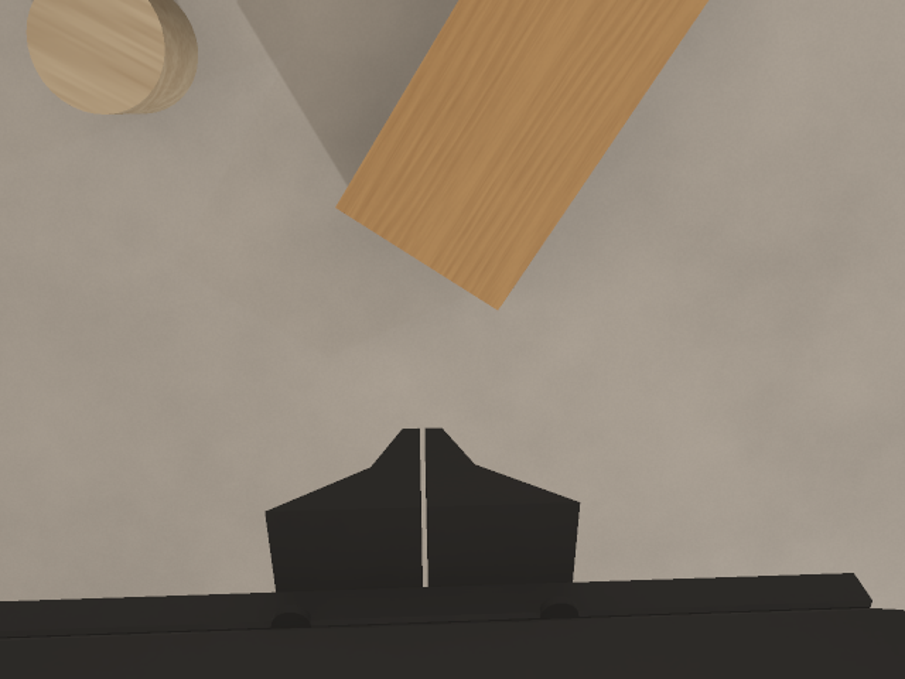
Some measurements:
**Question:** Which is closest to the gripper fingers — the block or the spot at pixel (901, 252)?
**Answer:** The block

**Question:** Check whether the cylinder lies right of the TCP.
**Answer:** No

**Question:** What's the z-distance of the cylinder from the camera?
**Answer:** Approximately 21.1 cm

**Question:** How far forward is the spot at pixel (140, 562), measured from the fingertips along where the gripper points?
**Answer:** Approximately 10.1 cm

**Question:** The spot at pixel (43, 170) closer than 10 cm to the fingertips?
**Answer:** No

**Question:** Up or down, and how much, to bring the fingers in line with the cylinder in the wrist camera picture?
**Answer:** 5.9 cm up

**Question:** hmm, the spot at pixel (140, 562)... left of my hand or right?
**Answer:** Left

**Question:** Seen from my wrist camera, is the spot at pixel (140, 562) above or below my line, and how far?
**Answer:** 11.4 cm down

